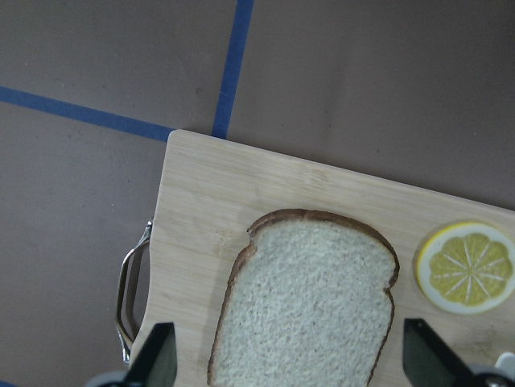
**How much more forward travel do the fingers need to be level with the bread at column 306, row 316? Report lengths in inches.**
2.8 inches

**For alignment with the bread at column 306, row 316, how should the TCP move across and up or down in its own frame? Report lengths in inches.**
0.7 inches right, 1.0 inches down

